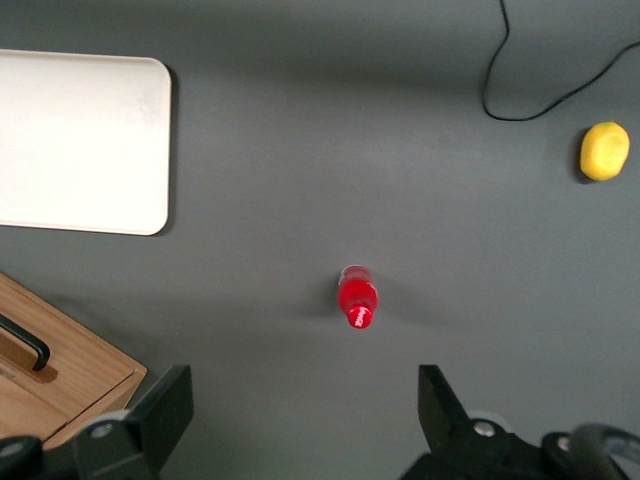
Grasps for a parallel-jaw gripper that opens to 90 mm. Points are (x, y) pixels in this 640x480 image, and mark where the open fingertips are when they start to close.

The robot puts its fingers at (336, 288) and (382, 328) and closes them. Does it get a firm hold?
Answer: Yes

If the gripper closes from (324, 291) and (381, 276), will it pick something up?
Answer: No

